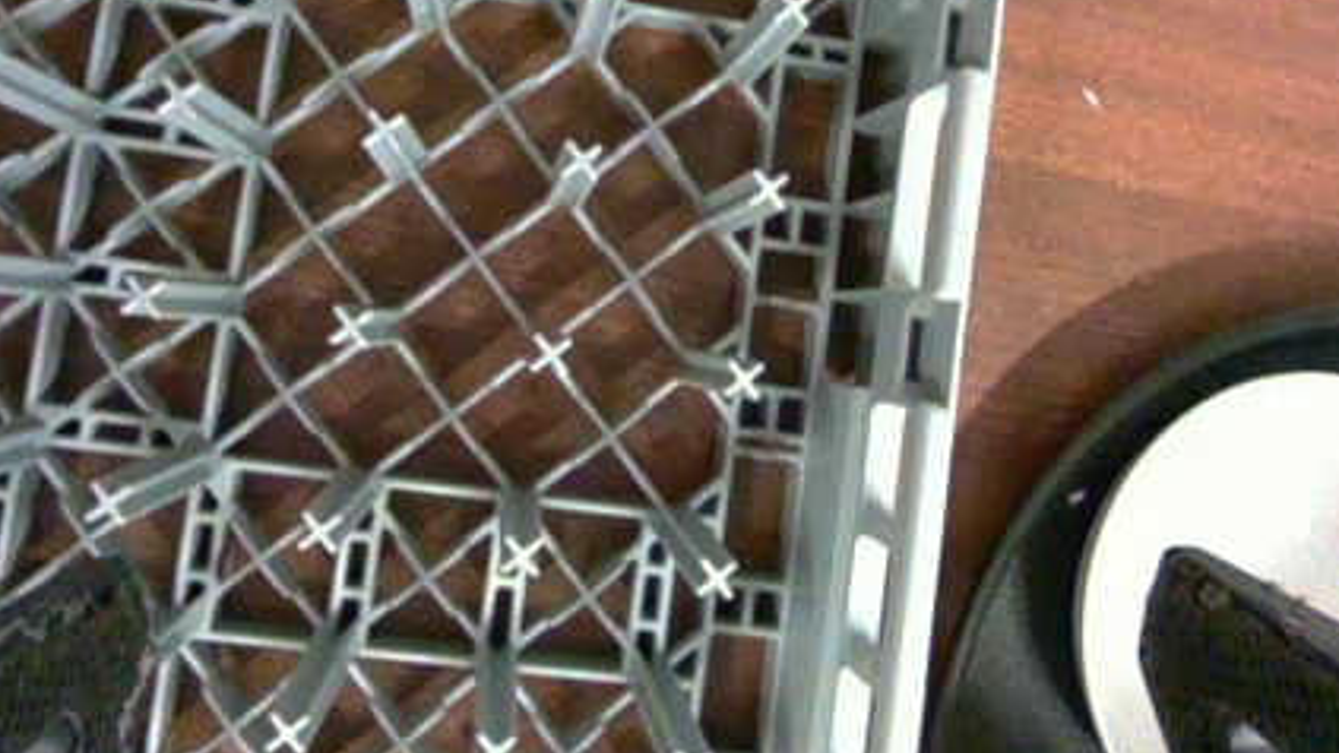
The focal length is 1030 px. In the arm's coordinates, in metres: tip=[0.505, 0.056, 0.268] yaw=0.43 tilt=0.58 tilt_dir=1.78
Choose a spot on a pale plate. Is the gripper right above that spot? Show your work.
Pale plate: pixel (1308, 476)
Where the gripper would land: (542, 421)
Gap right in the picture ~ 0.294 m
Gap up in the picture ~ -0.021 m
Picture right, in the arm's axes = (cos(yaw), sin(yaw)) = (cos(0.43), sin(0.43)) = (0.909, 0.417)
Picture up, in the arm's axes = (-sin(yaw), cos(yaw)) = (-0.417, 0.909)
Move = gap right * picture right + gap up * picture up = 0.294 * (0.909, 0.417) + (-0.021) * (-0.417, 0.909) = (0.276, 0.104) m
Goal = tip + move = (0.505, 0.056) + (0.276, 0.104) = (0.781, 0.160) m
Distance to move = sqrt(0.276**2 + 0.104**2) = 0.295 m
Lined up (within 0.02 m)? 0.295 >= 0.02, so no
